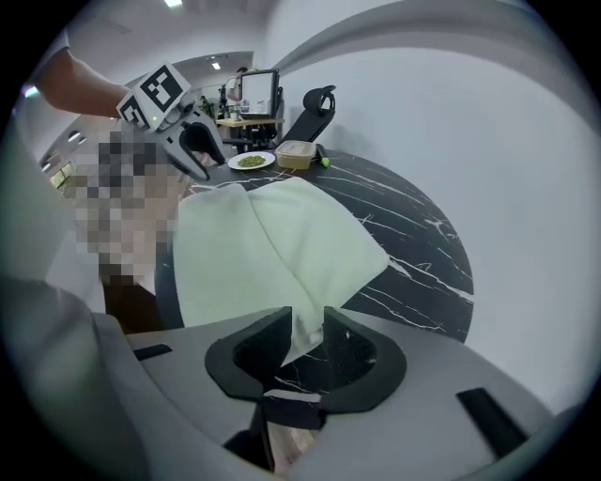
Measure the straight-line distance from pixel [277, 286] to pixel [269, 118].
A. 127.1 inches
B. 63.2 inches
B. 63.2 inches
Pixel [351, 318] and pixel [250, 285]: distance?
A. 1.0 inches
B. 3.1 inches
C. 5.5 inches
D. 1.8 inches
C. 5.5 inches
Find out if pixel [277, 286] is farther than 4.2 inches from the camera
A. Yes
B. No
A. Yes
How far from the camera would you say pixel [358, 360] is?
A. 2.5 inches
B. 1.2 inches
A. 2.5 inches
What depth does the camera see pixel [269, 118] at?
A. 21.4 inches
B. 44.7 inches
B. 44.7 inches
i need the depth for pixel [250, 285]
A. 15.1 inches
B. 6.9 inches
B. 6.9 inches
